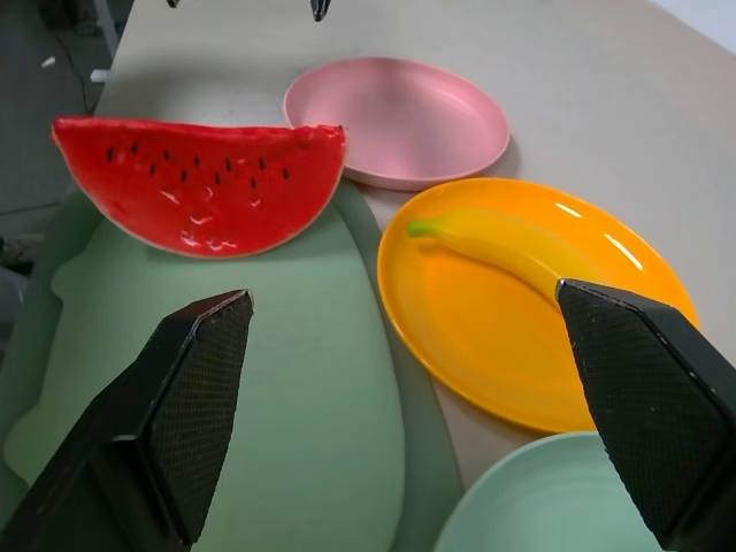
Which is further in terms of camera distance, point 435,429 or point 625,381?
point 435,429

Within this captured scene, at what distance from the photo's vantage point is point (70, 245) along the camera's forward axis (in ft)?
0.917

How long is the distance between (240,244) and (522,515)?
0.203 meters

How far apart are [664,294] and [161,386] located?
30.2 centimetres

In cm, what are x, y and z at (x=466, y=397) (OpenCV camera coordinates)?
(5.1, 5.9, 22.0)

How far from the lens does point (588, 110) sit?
45.7 cm

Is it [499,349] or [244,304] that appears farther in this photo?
[499,349]

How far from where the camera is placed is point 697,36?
0.626 metres

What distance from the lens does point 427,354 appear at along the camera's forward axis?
0.238 m

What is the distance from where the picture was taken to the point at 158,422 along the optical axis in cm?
5.9

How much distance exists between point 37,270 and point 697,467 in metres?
0.315

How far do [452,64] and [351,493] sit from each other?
457mm

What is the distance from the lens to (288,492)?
0.199 meters

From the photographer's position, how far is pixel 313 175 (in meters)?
0.262

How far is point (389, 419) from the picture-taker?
0.734ft

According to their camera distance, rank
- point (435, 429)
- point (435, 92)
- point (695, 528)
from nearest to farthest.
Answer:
point (695, 528) < point (435, 429) < point (435, 92)

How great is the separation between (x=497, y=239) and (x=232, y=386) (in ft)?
0.805

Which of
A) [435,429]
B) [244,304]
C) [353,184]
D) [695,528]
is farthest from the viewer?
[353,184]

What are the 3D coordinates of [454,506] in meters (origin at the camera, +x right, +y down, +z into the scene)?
(0.041, 0.103, 0.200)

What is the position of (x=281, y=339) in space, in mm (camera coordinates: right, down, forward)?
(-44, 35, 248)

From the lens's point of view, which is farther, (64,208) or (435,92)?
(435,92)

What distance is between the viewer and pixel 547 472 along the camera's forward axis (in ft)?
0.665

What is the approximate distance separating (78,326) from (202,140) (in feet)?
0.394
